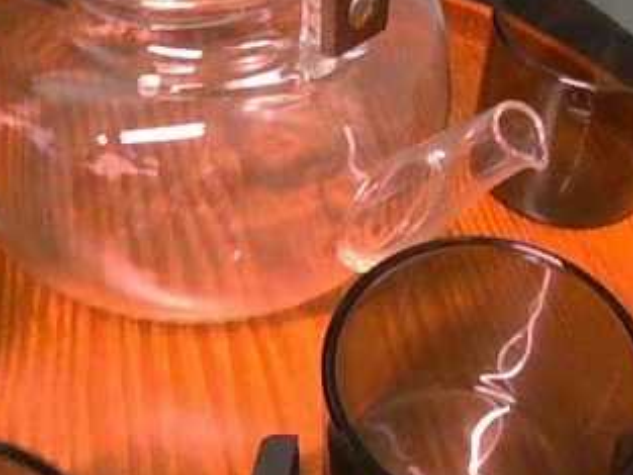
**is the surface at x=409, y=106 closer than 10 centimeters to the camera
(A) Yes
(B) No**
B

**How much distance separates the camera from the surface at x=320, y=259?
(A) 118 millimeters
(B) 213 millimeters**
B

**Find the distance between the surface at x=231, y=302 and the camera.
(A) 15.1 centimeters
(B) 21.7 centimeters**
B

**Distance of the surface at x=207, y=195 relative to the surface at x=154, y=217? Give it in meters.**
0.015 meters.

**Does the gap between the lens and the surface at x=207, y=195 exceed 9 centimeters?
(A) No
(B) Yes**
B

